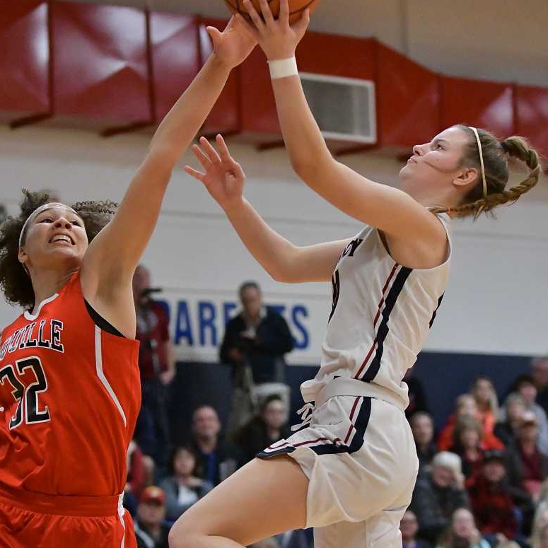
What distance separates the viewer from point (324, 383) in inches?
170

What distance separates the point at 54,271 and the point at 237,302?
9.38 m

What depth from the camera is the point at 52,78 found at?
12652 mm

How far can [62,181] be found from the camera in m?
13.3

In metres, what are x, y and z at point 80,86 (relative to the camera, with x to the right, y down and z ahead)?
(-1.81, -1.76, 12.79)

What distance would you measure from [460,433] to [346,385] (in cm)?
877

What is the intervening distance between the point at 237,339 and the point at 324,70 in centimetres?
332

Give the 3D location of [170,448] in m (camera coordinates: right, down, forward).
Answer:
(-0.88, 1.49, 11.65)

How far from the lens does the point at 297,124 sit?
406 cm

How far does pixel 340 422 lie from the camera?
4204 mm

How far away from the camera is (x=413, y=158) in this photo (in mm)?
4582

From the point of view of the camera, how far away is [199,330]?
1368cm

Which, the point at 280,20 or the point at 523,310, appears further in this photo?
the point at 523,310

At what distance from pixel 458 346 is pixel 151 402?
4553 millimetres

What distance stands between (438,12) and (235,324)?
17.5ft

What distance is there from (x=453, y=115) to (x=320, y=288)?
253 cm

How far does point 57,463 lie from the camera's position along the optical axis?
4273mm

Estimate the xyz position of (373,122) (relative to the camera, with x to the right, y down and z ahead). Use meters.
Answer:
(1.06, -1.61, 14.46)

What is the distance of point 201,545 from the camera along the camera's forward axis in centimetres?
403

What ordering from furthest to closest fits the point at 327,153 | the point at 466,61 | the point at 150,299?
the point at 466,61, the point at 150,299, the point at 327,153

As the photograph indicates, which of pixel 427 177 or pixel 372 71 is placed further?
pixel 372 71

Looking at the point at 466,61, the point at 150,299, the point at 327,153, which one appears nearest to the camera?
the point at 327,153
